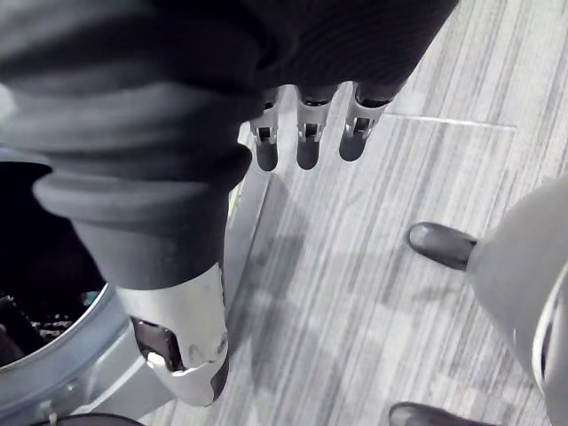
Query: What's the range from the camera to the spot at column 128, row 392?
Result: 43.2 centimetres.
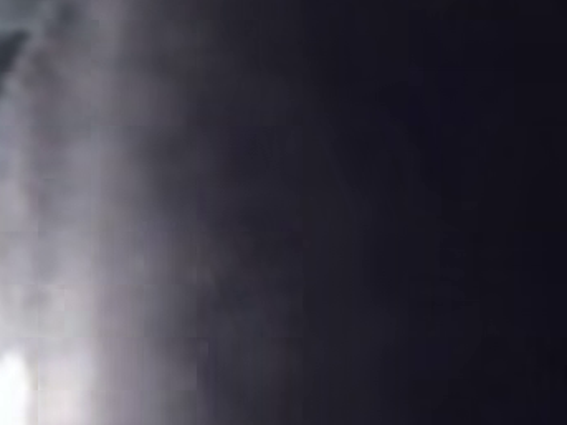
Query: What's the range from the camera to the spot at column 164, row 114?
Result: 6.5 centimetres.
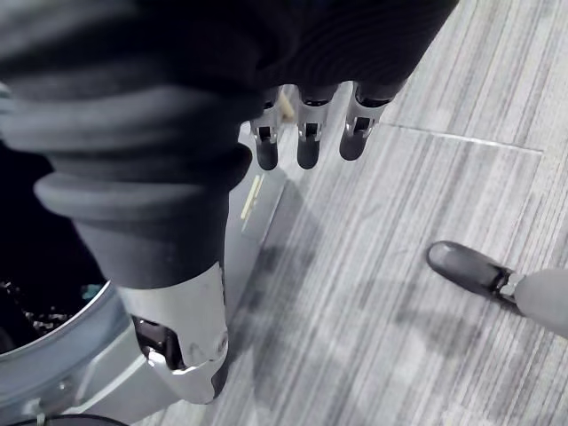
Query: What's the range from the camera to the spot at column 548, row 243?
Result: 44.9 centimetres.
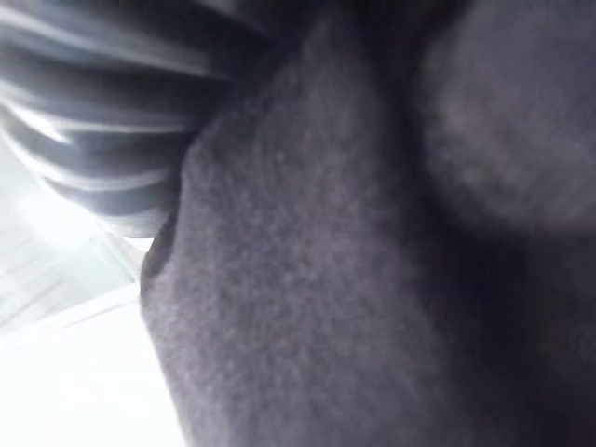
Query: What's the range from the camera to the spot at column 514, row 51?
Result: 5.2 centimetres.
